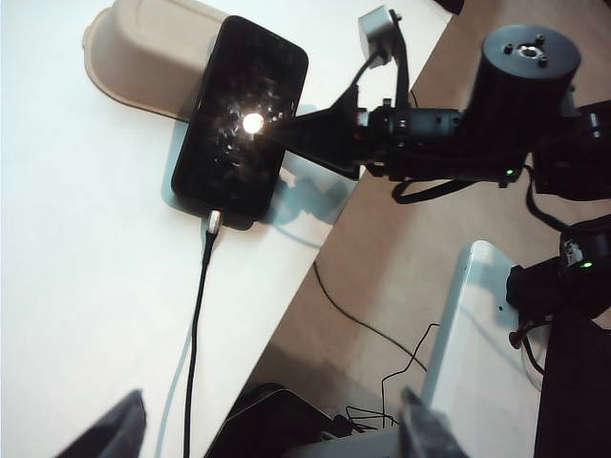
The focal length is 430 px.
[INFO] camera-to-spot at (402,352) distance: 1397 millimeters
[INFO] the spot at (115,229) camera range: 326 millimeters
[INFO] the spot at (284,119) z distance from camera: 354 millimeters
